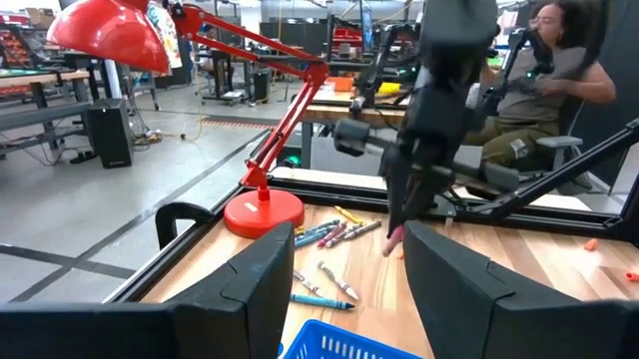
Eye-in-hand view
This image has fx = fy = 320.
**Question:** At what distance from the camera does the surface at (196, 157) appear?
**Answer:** 134.4 inches

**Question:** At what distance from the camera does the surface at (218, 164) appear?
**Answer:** 127.6 inches

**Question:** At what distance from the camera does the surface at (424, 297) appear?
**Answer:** 3.5 inches

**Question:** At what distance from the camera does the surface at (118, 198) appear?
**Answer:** 98.9 inches

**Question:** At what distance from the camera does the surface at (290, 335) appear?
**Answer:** 14.6 inches

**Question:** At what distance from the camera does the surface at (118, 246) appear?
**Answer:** 76.0 inches

